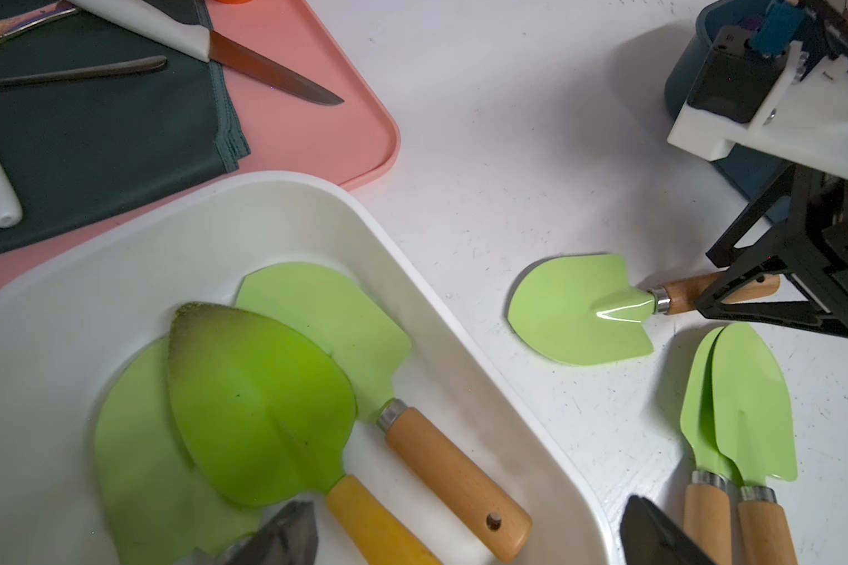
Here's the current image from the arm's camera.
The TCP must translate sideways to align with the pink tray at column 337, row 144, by 9.5 cm to the left.
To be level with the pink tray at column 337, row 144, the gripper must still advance 22.6 cm.
